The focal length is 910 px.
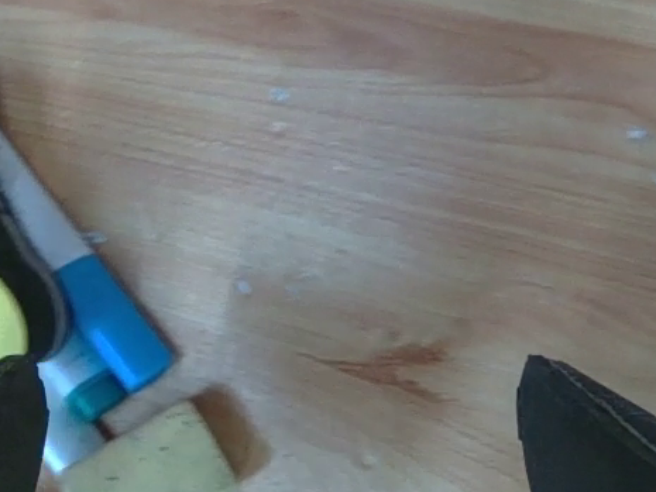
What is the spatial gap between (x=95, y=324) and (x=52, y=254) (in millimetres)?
18

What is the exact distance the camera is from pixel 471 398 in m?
0.180

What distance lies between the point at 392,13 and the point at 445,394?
2.97 inches

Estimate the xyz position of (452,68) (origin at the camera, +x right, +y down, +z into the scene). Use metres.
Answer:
(0.023, -0.034, 0.177)

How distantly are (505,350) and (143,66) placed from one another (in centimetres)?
9.6

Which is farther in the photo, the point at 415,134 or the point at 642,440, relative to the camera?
the point at 415,134

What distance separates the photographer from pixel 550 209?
0.570 feet

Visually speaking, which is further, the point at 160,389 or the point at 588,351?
the point at 160,389

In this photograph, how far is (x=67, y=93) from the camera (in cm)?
20.0

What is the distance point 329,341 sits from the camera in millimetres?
187

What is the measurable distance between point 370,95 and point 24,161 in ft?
0.266

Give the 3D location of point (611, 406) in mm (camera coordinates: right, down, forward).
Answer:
(37, 21, 119)

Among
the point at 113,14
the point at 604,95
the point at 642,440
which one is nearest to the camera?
the point at 642,440

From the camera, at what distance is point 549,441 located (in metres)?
0.133

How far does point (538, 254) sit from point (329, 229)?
0.041 meters

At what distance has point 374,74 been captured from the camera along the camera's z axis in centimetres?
18.1

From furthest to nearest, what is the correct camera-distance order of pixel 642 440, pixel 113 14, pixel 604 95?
1. pixel 113 14
2. pixel 604 95
3. pixel 642 440

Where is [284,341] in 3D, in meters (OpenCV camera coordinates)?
(-0.009, 0.020, 0.190)

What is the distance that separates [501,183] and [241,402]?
7.1 centimetres

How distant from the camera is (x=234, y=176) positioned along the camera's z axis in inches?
7.50

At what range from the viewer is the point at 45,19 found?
7.89 inches

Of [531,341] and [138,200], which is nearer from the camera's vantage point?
[531,341]

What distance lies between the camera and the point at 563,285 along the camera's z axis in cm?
17.4
